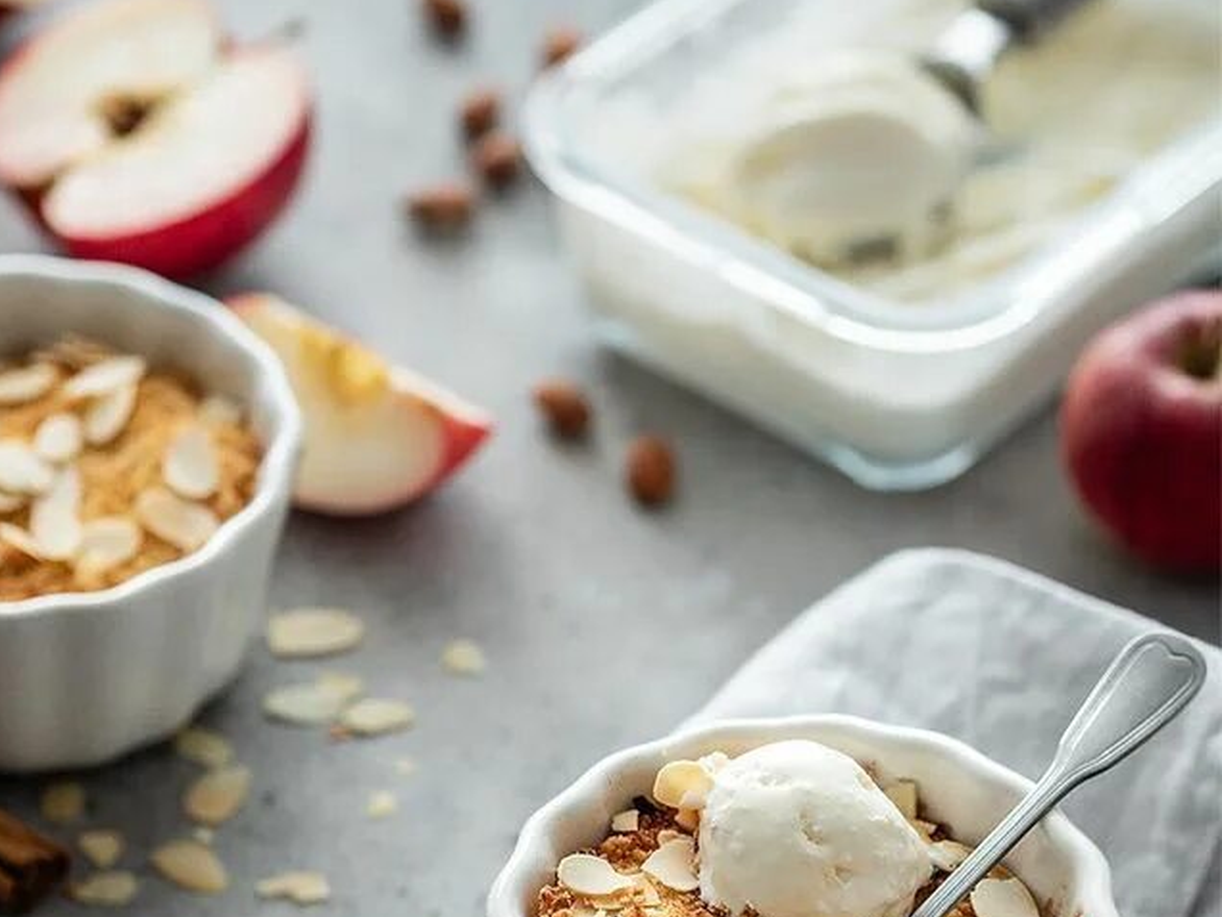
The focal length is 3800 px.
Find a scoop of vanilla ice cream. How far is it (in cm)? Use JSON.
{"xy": [807, 844], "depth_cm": 60.1}
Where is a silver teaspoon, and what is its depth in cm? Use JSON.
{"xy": [1073, 764], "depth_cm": 62.2}
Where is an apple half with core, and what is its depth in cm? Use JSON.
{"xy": [150, 131], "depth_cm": 84.3}
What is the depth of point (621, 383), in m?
0.833
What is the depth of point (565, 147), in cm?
80.9
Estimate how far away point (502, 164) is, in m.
0.886
